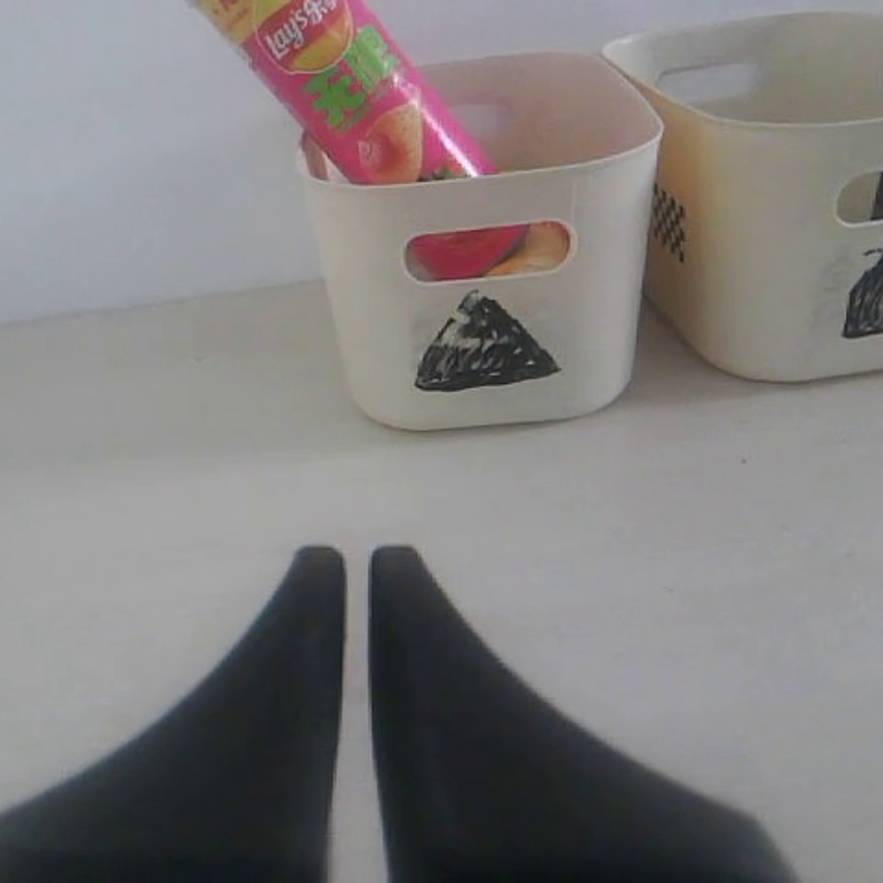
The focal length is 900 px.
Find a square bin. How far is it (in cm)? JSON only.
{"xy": [528, 348], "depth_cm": 44.6}
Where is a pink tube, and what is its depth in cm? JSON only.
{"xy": [328, 59], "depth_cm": 45.2}
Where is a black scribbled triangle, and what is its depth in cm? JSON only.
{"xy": [484, 348], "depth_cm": 44.5}
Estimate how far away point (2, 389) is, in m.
0.591
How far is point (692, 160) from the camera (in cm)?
44.5
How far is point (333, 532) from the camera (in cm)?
42.6
